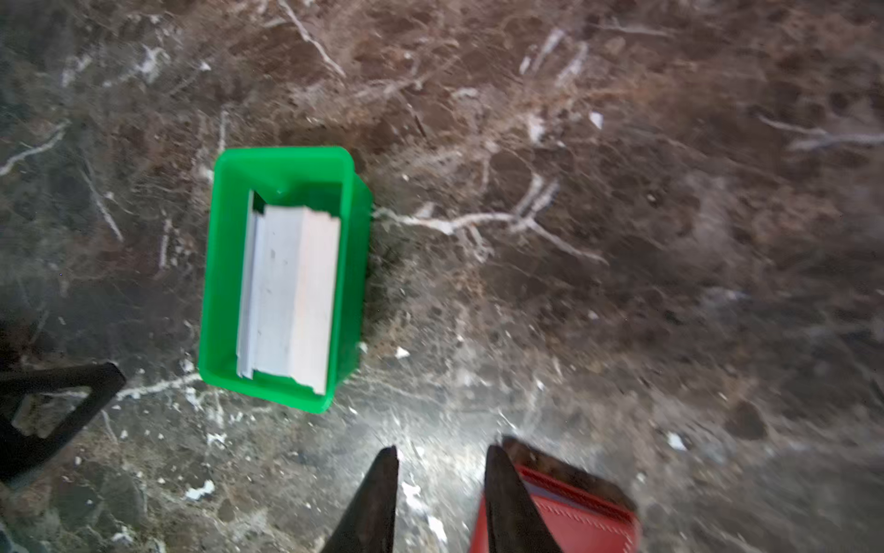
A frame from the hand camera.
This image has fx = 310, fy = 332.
**tool tip to the card holder seen at (574,521), distance please
Use millimeters. Roughly is fine. Don't use digits.**
One hundred three millimetres.

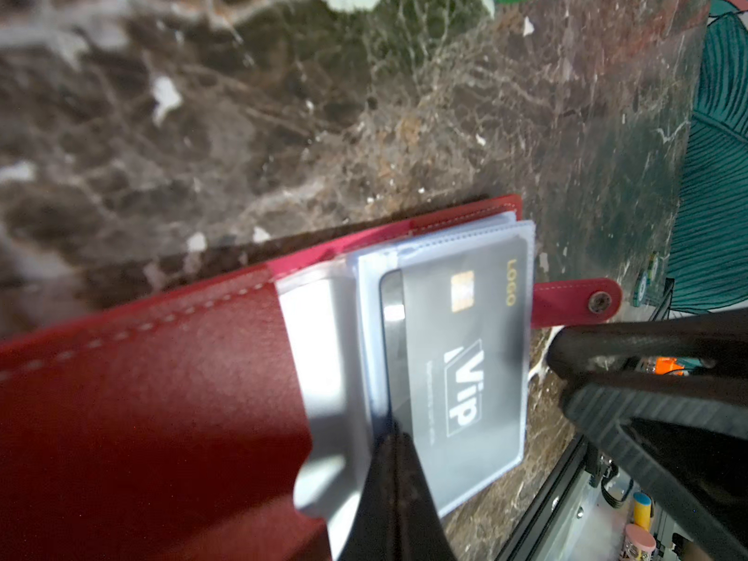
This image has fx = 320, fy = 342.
**tool tip to the dull metal snap seen at (599,302), distance please
Use millimeters. Roughly is fine. Don't use digits.**
One hundred seventeen millimetres.

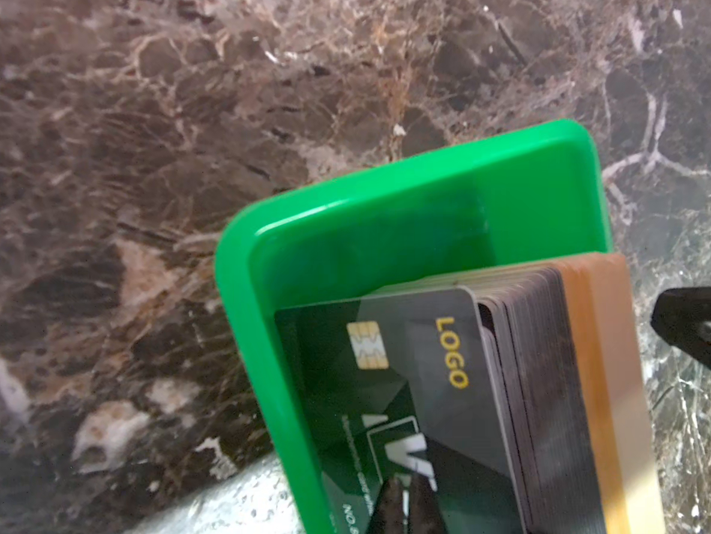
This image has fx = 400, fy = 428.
**tool tip to the end black card seen at (399,368), distance please
Use millimeters. Roughly is fine. Don't use digits.**
Thirty millimetres.

